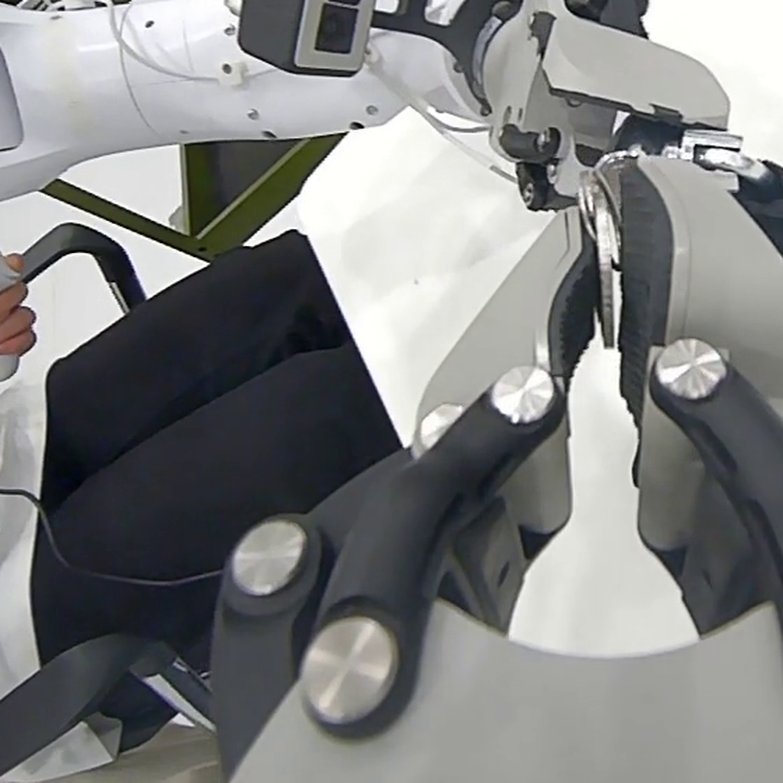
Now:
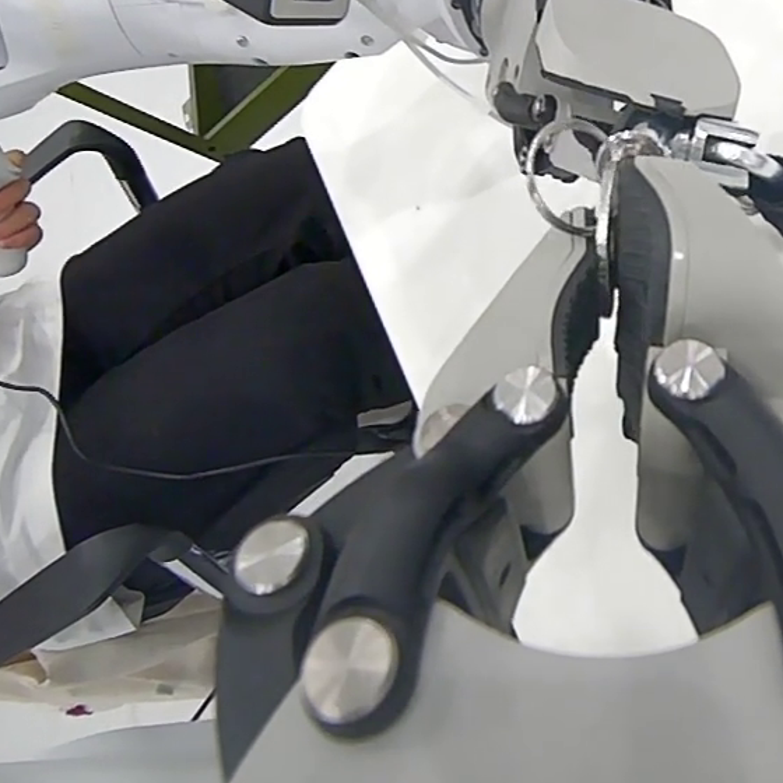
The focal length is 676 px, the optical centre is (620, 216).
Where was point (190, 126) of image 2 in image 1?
[182, 227]
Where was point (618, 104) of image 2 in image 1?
[620, 117]
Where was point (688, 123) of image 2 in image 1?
[680, 135]
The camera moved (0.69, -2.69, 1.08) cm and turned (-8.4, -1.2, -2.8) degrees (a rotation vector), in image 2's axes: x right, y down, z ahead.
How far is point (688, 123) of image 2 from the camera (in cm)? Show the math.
In image 1: (680, 135)
Lens distortion: small
Without the rotation = (680, 135) rotated by (8.4, 1.2, 2.8) degrees = (703, 35)
Parallax in y = 35 - 123 = -88 px
Pixels from centre = 35 - 216 = -181 px
Depth = (focal length * move down - pixels from centre * move ahead) / parallax = (676 * (-2.69) - (-181) * 1.08) / (-88) = (-1818.44 - (-195.48)) / (-88) = -1622.96 / (-88) = 18.4 cm
